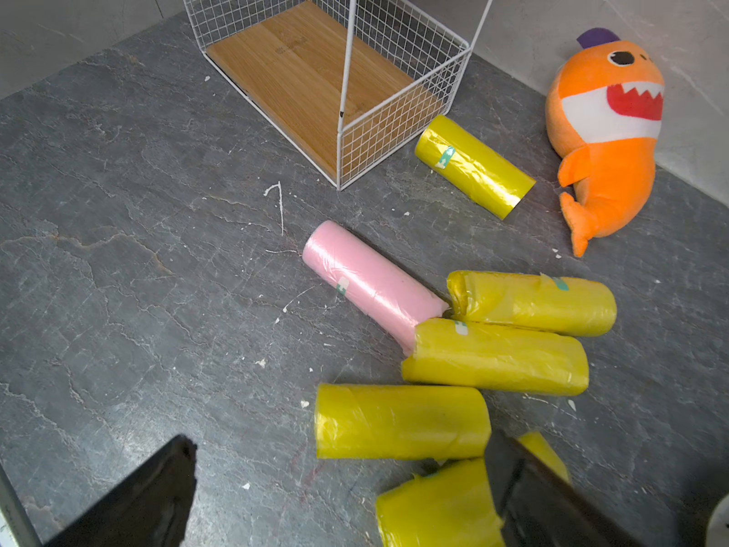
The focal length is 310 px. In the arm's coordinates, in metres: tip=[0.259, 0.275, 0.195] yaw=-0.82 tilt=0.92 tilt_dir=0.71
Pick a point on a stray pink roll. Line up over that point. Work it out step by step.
Stray pink roll: at (367, 279)
Going straight down, the gripper lands at: (338, 442)
Offset right in the image ≈ 0.023 m
Offset up in the image ≈ 0.122 m
Image right, in the arm's axes = (cos(yaw), sin(yaw)) = (cos(-0.82), sin(-0.82)) = (0.682, -0.731)
Image up, in the arm's axes = (-sin(yaw), cos(yaw)) = (0.731, 0.682)
Move = offset right · image right + offset up · image up = 0.023 · (0.682, -0.731) + 0.122 · (0.731, 0.682) = (0.105, 0.066) m
New position = tip + move = (0.259, 0.275) + (0.105, 0.066) = (0.364, 0.341) m
Length of the move = √(0.105² + 0.066²) = 0.124 m
Already lined up (within 0.02 m)? 0.124 ≥ 0.02, so no
